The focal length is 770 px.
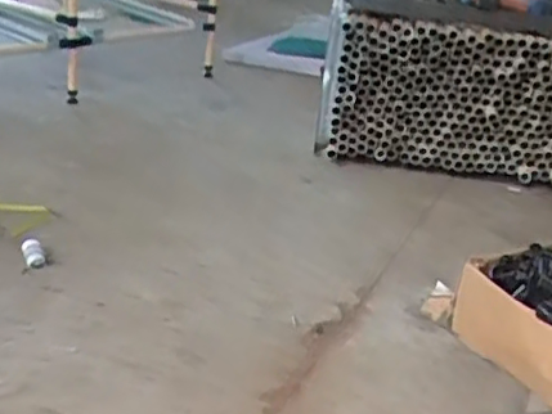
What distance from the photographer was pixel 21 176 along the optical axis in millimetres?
1714

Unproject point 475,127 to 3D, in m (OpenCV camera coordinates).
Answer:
(0.500, -0.198, 1.928)

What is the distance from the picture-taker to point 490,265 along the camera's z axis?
3.988 feet

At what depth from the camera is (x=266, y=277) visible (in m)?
1.40

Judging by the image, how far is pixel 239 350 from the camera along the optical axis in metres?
1.21

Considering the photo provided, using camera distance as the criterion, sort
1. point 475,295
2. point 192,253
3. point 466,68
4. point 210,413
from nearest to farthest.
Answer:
point 210,413 < point 475,295 < point 192,253 < point 466,68

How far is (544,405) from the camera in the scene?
1121mm

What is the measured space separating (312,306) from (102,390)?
0.41 metres

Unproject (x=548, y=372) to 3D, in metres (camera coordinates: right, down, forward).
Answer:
(0.391, 0.237, 1.105)

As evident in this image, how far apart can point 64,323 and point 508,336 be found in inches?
26.93

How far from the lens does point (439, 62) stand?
5.991ft

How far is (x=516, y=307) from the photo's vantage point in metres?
1.12

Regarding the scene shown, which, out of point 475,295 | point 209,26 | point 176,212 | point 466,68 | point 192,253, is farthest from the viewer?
point 209,26

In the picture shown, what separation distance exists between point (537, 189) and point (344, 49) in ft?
2.02

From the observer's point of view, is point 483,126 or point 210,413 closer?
point 210,413

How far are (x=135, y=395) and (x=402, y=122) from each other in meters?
1.07

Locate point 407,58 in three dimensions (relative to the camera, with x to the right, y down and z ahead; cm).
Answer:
(31.1, -35.2, 181.8)

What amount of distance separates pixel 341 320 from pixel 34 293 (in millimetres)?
520

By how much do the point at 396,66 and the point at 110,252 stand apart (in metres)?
0.84

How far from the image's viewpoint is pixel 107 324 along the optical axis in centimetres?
122.2

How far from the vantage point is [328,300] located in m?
1.37

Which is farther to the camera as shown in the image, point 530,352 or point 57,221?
point 57,221

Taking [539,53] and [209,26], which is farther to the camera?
[209,26]
